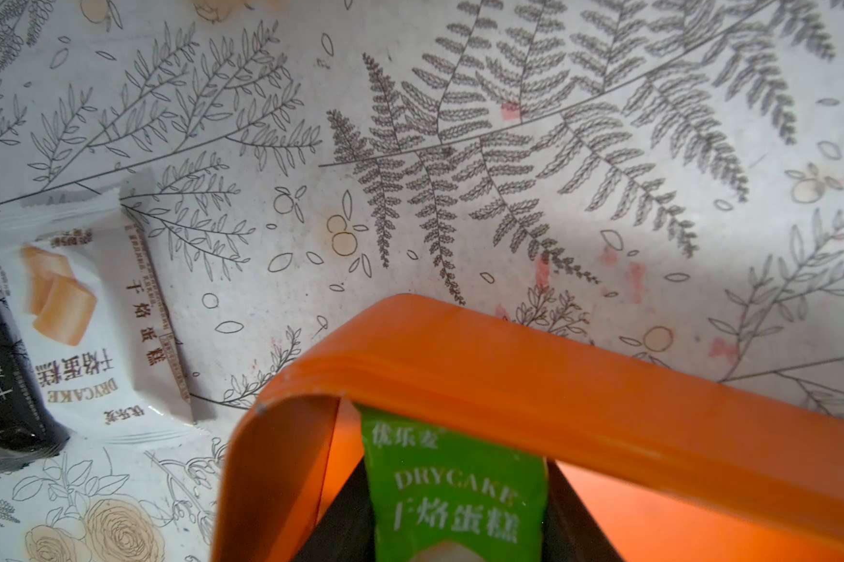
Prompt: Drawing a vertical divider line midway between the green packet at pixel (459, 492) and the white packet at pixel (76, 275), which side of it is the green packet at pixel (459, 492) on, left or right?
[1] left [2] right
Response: [2] right

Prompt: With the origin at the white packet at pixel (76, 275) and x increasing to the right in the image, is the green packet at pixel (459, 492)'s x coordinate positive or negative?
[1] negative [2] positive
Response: [2] positive

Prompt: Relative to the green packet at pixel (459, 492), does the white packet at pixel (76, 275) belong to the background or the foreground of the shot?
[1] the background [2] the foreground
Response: [1] the background

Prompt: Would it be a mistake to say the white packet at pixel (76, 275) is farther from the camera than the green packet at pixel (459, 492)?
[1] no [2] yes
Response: [1] no

